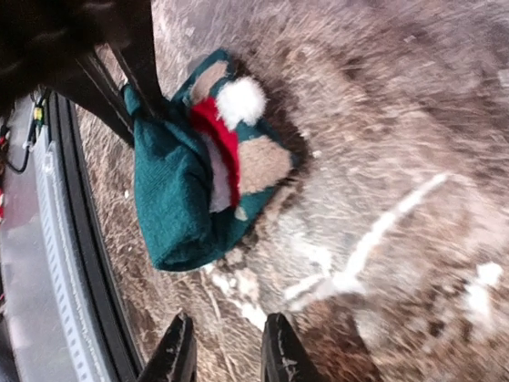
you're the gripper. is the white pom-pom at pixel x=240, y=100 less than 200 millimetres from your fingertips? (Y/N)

Y

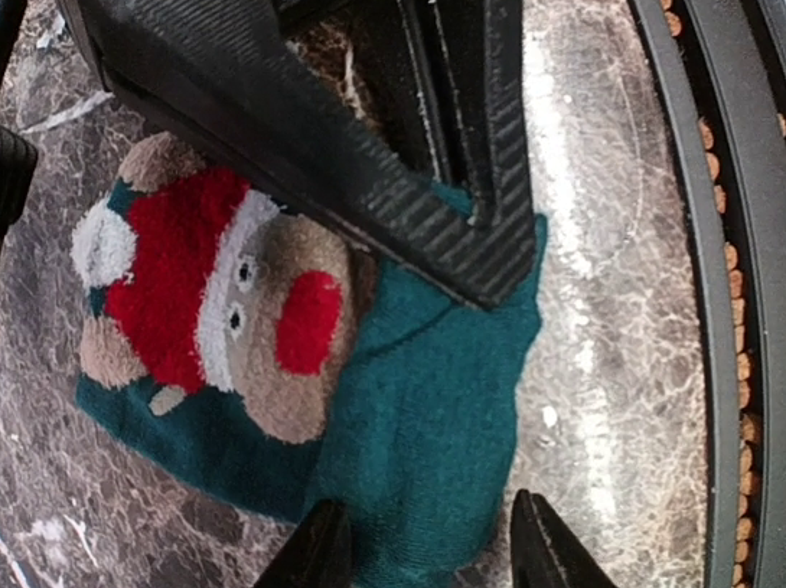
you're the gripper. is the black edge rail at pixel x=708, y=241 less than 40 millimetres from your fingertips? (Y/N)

N

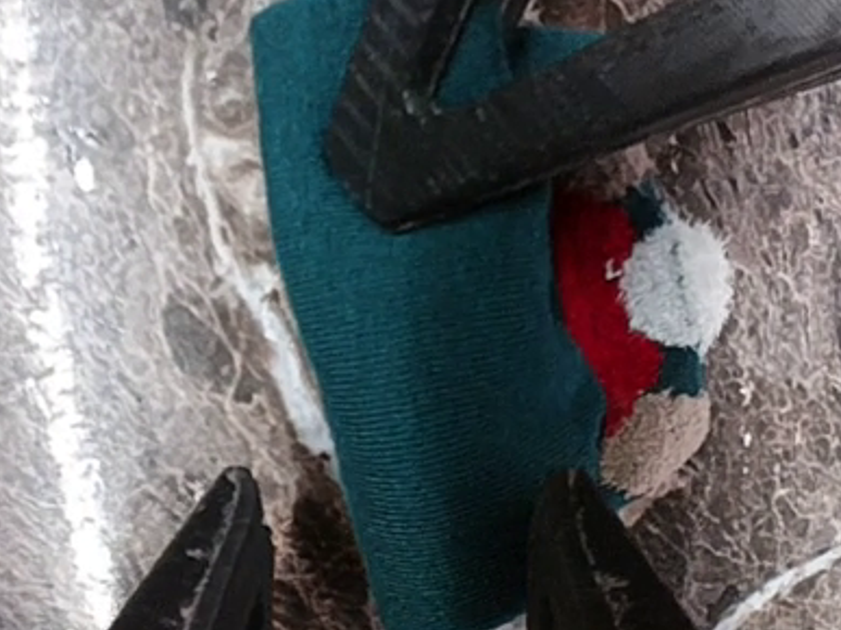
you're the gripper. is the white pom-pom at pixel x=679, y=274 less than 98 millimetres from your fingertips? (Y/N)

Y

